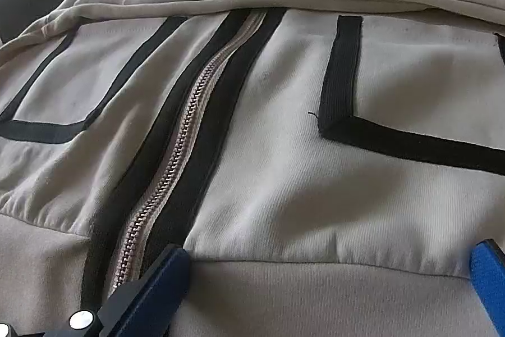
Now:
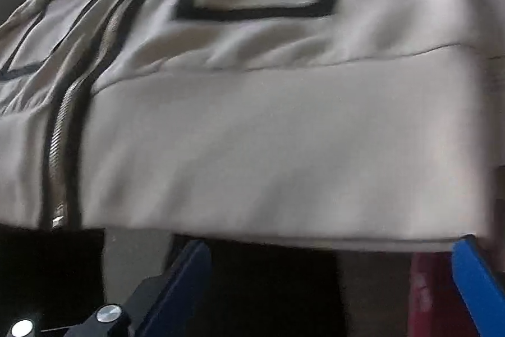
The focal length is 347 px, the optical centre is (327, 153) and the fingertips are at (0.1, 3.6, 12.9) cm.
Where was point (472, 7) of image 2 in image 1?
out of view
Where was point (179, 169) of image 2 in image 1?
out of view
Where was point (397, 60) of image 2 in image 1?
out of view
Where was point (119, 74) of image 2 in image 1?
[249, 242]
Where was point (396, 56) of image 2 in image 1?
out of view
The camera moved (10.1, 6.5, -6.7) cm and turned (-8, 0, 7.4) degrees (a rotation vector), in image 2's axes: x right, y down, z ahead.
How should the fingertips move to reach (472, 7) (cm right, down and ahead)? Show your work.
In image 1: out of view, so can't triangulate
Depth: about 16.2 cm
Right of the camera: about 7.8 cm
Down from the camera: about -7.9 cm
From the fingertips = (right, down, depth) - fingertips = (7.8, -7.9, 16.2) - (0.1, 3.6, 12.9) = (7.7, -11.5, 3.3) cm
Between the fingers? no
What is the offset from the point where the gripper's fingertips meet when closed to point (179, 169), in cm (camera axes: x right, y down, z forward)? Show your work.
In image 1: out of view, so can't triangulate
Depth: about 15.9 cm
Right of the camera: about -7.2 cm
Down from the camera: about 0.8 cm
From the fingertips = (right, down, depth) - fingertips = (-7.2, 0.8, 15.9) - (0.1, 3.6, 12.9) = (-7.3, -2.8, 3.0) cm
Between the fingers? no
